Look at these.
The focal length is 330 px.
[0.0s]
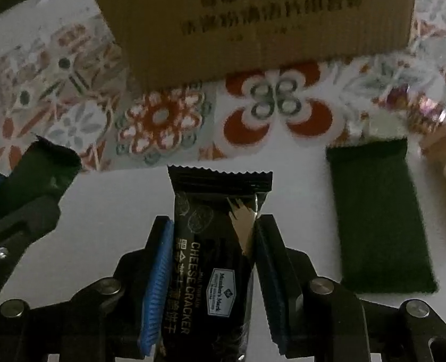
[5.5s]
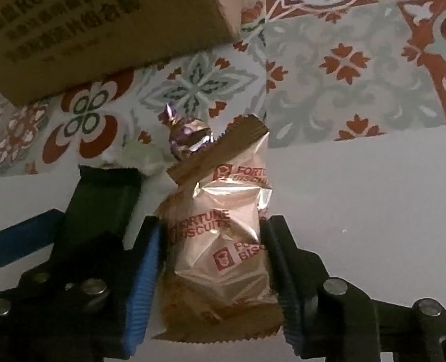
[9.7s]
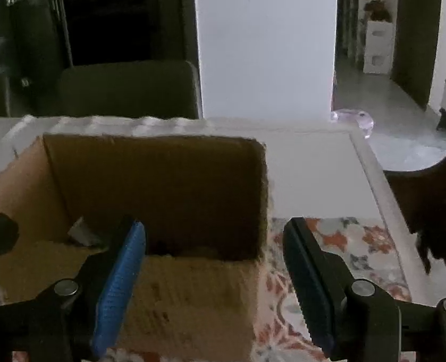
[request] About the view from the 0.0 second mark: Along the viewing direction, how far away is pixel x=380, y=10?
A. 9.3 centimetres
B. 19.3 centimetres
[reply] B
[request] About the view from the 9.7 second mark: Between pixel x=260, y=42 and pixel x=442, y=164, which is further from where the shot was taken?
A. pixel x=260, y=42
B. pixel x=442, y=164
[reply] A
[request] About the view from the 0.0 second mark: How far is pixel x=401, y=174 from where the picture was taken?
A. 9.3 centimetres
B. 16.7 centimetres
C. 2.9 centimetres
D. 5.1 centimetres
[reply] B
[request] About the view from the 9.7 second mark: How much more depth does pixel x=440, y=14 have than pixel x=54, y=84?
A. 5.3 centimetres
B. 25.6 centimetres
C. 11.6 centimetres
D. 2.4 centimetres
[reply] B
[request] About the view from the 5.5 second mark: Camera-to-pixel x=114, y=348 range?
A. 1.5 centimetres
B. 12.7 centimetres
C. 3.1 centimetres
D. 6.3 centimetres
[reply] D
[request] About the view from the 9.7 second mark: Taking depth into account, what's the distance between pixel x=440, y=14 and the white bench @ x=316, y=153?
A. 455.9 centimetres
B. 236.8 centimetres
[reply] B
